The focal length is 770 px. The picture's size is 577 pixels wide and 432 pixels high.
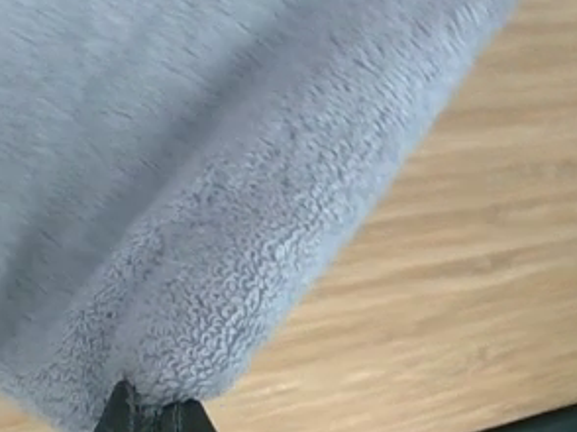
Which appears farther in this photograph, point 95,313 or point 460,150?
point 460,150

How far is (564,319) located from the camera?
28.0 centimetres

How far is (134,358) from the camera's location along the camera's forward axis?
134mm

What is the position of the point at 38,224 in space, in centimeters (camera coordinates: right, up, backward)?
(-5.1, -0.2, -15.3)

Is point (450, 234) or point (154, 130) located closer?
point (154, 130)

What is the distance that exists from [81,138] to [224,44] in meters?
0.035

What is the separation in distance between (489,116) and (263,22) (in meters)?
0.095

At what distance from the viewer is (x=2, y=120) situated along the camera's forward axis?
5.90 inches

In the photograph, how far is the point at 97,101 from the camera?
15.6 centimetres

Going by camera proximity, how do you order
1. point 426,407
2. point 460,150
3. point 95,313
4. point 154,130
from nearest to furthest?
1. point 95,313
2. point 154,130
3. point 460,150
4. point 426,407

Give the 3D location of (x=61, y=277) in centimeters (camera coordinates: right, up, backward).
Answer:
(-4.5, -1.2, -15.0)

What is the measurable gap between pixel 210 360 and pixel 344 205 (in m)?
0.037

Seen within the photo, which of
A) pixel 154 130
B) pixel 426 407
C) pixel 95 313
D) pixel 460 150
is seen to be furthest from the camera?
pixel 426 407

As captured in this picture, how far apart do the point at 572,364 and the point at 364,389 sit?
0.299ft

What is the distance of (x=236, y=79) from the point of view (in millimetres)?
160

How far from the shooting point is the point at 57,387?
139mm

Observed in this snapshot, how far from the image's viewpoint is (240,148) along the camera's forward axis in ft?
0.466

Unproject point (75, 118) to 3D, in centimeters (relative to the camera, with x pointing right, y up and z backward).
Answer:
(-4.3, 2.0, -15.5)

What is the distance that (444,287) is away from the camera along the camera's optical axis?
0.246m

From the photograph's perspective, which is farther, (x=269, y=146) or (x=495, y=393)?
(x=495, y=393)

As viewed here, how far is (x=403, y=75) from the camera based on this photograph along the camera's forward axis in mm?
145

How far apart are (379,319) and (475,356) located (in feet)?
0.151

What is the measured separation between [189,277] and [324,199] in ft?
0.091
